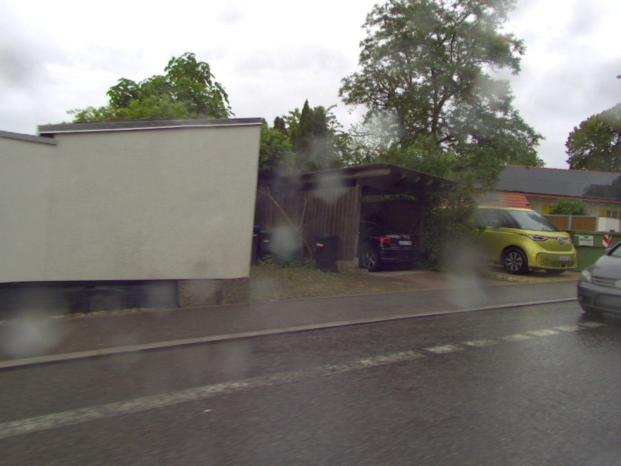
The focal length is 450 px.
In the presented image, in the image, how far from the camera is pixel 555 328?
692 centimetres

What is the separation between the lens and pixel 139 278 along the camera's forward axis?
6387mm

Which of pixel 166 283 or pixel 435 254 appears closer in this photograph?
pixel 166 283

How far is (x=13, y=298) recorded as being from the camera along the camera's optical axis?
215 inches

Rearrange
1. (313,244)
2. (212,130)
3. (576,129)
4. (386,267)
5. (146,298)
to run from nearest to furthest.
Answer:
(146,298) < (212,130) < (313,244) < (386,267) < (576,129)

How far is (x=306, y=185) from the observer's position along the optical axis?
1323 cm

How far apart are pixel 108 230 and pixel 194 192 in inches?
54.8

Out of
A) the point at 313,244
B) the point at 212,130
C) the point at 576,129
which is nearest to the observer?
the point at 212,130

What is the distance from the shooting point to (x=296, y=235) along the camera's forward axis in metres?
11.8

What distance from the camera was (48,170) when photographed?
5.63 metres

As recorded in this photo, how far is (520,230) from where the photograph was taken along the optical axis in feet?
43.0

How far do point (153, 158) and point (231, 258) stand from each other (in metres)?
1.96

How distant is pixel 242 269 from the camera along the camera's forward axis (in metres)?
7.45

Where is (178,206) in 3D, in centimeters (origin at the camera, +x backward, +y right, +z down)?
(-672, -201, -38)

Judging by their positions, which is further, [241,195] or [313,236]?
[313,236]

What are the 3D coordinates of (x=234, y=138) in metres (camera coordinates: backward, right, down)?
(-7.19, -1.23, -1.47)

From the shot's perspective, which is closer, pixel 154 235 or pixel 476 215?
pixel 154 235

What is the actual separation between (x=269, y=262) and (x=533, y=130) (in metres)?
17.9

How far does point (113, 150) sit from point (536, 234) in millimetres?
11507

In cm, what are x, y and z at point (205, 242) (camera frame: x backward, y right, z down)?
(-703, -166, 14)

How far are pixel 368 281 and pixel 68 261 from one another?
19.4 ft

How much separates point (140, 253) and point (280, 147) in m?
7.14

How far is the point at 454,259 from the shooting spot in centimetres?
1277
